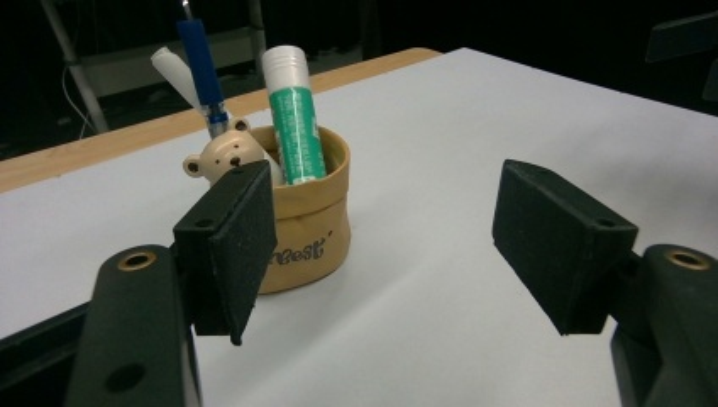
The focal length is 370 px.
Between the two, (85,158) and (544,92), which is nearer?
(85,158)

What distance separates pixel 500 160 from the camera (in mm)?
351

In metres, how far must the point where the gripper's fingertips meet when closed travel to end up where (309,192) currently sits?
0.082

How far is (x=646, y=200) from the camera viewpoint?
12.07 inches

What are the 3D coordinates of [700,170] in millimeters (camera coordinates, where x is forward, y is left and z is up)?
(345, -323, 32)

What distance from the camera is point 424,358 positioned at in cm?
19.4

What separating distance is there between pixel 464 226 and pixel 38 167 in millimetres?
400

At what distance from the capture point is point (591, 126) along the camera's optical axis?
412 millimetres

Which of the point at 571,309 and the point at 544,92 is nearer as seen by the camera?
the point at 571,309

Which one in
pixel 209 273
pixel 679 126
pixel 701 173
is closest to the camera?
pixel 209 273

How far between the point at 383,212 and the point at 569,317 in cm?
21.2

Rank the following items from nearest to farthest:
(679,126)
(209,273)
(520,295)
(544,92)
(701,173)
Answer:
(209,273) → (520,295) → (701,173) → (679,126) → (544,92)

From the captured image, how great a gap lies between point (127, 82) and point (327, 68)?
1.166m

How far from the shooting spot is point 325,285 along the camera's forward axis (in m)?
0.230

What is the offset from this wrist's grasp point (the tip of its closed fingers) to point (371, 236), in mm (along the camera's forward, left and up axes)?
(153, 1, -21)

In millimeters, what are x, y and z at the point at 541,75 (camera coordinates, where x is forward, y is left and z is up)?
(539, -269, 190)

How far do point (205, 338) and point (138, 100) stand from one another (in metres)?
2.022

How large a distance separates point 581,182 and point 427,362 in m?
0.236

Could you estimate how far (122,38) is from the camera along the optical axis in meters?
1.627

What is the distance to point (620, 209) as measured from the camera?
0.296 m

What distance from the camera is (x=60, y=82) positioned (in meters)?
1.342

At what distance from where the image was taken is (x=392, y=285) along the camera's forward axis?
23.1cm

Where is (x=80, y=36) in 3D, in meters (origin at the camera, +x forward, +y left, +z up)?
(1.534, 1.171, 0.705)

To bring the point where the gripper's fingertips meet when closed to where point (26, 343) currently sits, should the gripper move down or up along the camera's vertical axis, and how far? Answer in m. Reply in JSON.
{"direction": "down", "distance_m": 0.021}

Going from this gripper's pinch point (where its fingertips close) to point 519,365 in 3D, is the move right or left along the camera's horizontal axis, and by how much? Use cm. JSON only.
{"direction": "right", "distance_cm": 7.4}

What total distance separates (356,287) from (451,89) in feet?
1.153

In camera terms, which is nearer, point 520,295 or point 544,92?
point 520,295
